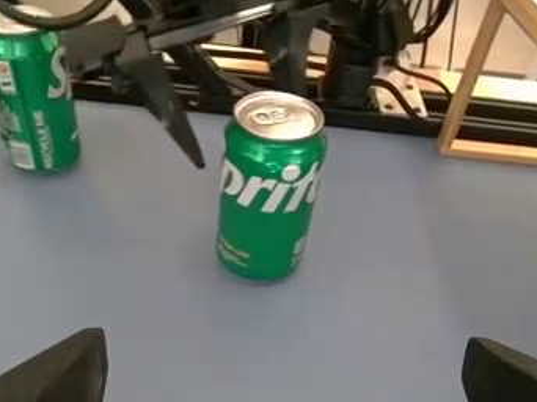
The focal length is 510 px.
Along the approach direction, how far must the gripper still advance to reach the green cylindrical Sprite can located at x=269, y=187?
218 mm.
